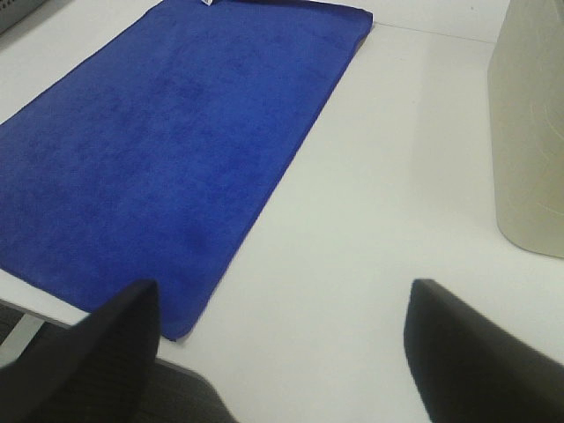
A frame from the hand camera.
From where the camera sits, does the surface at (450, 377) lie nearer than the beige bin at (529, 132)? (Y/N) Y
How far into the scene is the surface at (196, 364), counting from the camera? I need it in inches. 13.5 in
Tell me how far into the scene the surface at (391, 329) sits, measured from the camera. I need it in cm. 36.2 cm
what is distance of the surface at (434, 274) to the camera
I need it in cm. 39.4 cm
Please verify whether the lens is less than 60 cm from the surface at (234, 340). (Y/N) Y
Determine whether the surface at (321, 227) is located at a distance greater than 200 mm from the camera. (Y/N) Y
